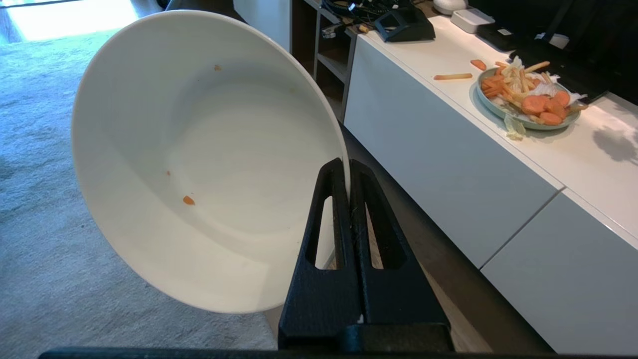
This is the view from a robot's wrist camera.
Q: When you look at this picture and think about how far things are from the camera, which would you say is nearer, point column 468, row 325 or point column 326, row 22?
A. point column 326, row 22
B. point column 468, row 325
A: B
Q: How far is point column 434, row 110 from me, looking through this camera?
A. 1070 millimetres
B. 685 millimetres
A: B
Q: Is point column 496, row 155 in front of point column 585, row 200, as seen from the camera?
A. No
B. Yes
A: A
